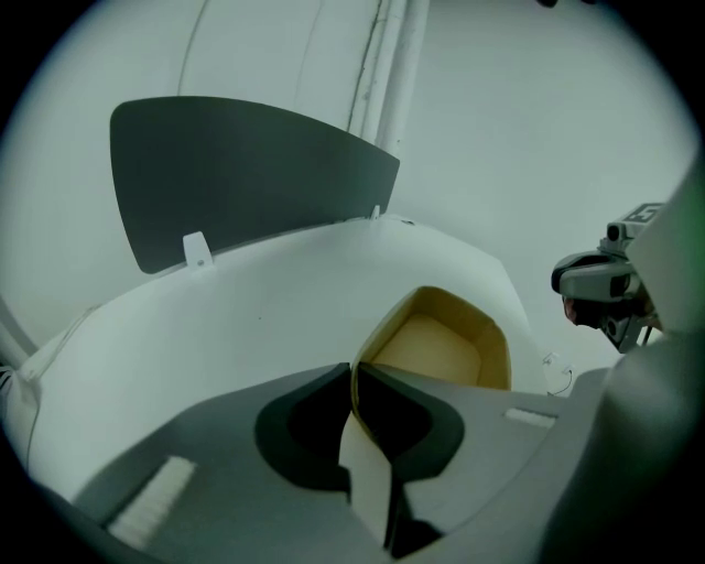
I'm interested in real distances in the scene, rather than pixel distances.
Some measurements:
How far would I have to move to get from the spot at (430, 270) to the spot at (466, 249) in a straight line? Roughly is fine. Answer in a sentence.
Going straight from the spot at (430, 270) to the spot at (466, 249) covers 40 cm.

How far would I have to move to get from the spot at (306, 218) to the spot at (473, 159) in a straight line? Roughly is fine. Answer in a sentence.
Going straight from the spot at (306, 218) to the spot at (473, 159) covers 77 cm.

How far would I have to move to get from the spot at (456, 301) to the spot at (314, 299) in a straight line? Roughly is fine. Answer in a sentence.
Going straight from the spot at (456, 301) to the spot at (314, 299) covers 18 cm.

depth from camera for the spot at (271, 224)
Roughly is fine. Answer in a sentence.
The camera sees the spot at (271, 224) at a depth of 31 cm.

